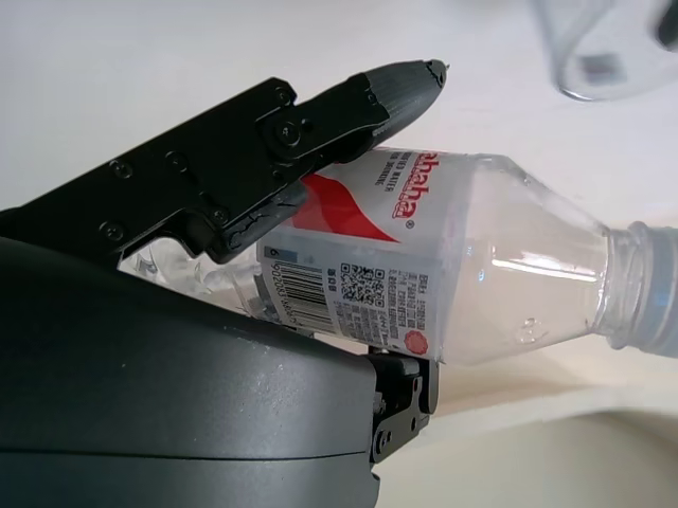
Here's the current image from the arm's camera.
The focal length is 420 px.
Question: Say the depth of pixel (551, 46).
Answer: Approximately 10.3 in.

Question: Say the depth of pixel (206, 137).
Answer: Approximately 3.1 in.

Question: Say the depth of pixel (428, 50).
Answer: Approximately 9.9 in.

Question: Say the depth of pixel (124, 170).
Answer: Approximately 2.9 in.

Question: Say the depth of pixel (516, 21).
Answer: Approximately 9.5 in.

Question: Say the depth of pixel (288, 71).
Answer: Approximately 9.7 in.

